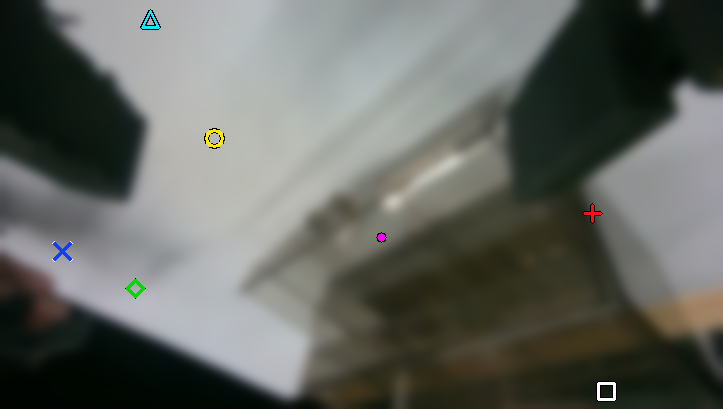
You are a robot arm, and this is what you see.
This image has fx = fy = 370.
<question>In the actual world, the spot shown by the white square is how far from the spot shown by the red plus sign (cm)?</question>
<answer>13.0 centimeters</answer>
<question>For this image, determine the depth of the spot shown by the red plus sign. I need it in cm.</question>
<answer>18.8 centimeters</answer>
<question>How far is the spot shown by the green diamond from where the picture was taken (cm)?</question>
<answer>44.3 centimeters</answer>
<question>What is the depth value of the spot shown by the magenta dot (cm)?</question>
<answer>30.6 centimeters</answer>
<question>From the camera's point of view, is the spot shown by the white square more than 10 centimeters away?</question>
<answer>Yep</answer>
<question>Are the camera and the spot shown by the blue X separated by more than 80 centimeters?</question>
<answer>Nope</answer>
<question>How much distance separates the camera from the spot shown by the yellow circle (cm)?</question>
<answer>26.4 centimeters</answer>
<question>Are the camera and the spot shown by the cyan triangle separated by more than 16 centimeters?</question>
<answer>Yep</answer>
